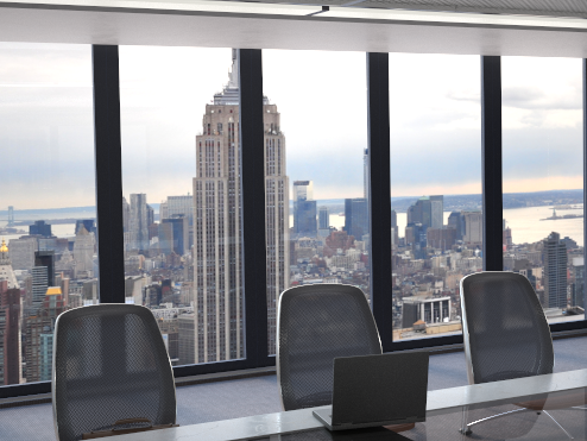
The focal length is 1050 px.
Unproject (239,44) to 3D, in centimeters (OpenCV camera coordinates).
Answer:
(-39, -128, 765)

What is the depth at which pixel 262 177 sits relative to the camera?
8.31 metres

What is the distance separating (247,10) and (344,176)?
3679mm

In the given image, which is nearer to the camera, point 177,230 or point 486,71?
point 177,230

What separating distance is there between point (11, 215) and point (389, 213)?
309 cm

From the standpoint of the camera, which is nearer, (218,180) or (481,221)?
(218,180)

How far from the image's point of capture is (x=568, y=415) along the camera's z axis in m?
3.99

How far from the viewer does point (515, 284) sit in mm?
5063

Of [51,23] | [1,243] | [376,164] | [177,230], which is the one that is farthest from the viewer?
[376,164]

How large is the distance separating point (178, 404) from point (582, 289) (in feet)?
14.0

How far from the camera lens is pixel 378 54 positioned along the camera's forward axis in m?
8.70

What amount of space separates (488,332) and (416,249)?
408 cm

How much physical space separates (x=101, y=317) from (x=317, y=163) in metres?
4.49

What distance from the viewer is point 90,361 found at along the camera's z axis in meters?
4.13

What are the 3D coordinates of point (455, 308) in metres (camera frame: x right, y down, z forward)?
(1.42, 0.77, 9.17)

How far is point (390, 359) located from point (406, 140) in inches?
206

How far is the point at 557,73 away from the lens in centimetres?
952

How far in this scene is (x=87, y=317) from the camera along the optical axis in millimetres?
4194

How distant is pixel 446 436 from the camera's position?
3.75 meters

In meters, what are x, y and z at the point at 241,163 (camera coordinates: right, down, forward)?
(-0.40, -0.45, 8.23)

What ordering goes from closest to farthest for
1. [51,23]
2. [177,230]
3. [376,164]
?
[51,23], [177,230], [376,164]

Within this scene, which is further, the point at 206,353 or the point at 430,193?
the point at 430,193

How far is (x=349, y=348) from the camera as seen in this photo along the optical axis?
4.65 meters
